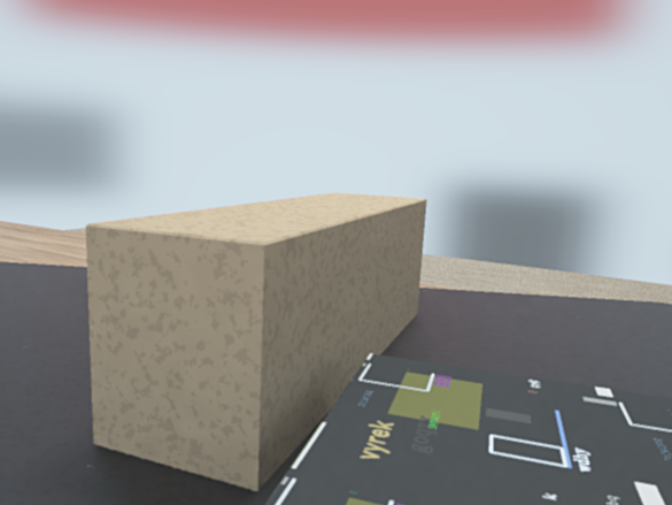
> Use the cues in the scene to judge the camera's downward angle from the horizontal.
9 deg
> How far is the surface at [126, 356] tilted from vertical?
0 deg
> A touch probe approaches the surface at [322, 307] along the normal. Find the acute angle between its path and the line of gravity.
90 deg
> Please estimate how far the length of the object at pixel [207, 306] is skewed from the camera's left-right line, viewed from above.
70 deg
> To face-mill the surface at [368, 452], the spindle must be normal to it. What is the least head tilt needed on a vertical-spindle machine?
0 deg
